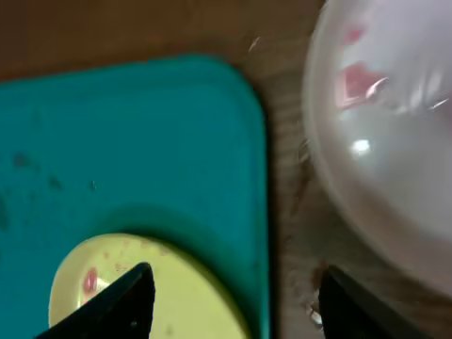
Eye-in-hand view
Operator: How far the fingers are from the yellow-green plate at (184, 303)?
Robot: 0.143 m.
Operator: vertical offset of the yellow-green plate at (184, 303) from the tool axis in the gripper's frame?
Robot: Down by 0.107 m.
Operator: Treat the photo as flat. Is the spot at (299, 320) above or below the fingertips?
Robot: Below.
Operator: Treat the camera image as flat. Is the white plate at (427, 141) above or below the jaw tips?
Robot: Above.
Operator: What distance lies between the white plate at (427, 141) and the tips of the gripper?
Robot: 0.119 m.
